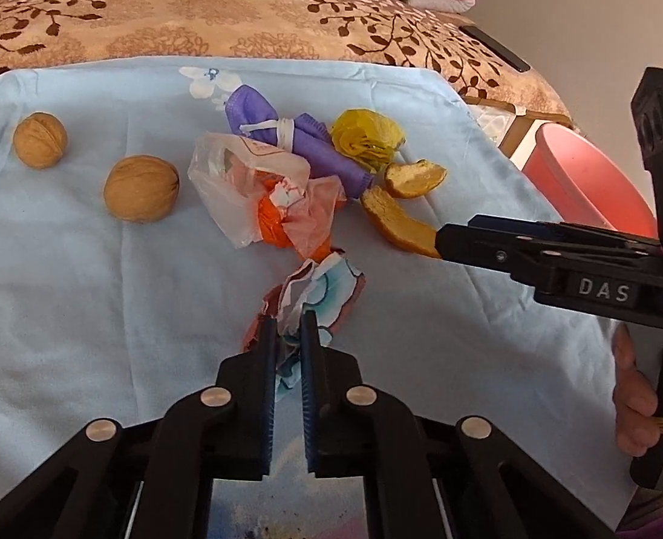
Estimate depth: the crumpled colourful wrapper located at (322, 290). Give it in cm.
14.4 cm.
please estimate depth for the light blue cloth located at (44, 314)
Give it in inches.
5.0 in.
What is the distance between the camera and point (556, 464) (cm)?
16.4 cm.
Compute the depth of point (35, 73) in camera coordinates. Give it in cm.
17.6 cm.
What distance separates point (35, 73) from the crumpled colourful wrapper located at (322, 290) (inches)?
10.0 in.
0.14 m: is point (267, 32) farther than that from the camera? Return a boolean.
True
